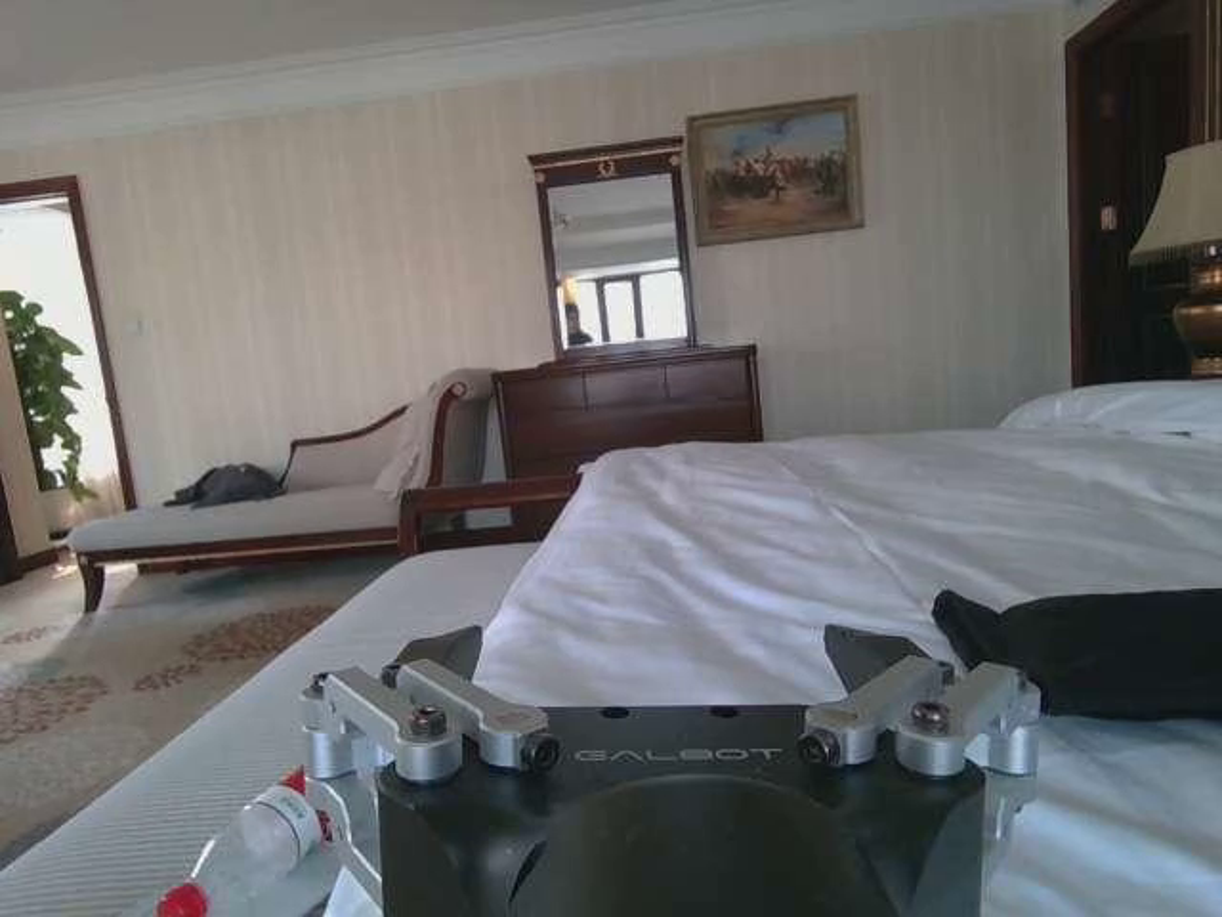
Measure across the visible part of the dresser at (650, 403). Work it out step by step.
Real span ≈ 113.4 cm
Edge pixels: (503, 425), (757, 388)
Span in pixels = √((757 - 503)² + (425 - 388)²) = 257 px
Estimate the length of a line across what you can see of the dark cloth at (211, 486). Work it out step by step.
Real span ≈ 45.8 cm
Edge pixels: (177, 491), (273, 478)
Span in pixels = √((273 - 177)² + (491 - 478)²) = 97 px
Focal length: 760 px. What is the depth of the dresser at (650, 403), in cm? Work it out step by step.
Depth = focal length × real span / span in pixels = 760 × 113.4 / 257 = 335.3 cm
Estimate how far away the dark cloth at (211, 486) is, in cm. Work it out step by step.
Depth = focal length × real span / span in pixels = 760 × 45.8 / 97 = 358.8 cm
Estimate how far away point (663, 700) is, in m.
0.47
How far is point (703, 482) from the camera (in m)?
1.28
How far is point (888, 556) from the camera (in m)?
0.75
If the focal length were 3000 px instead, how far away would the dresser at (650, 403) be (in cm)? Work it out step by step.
Depth = focal length × real span / span in pixels = 3000 × 113.4 / 257 = 1323.7 cm
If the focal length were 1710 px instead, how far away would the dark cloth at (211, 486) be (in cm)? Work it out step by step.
Depth = focal length × real span / span in pixels = 1710 × 45.8 / 97 = 807.4 cm
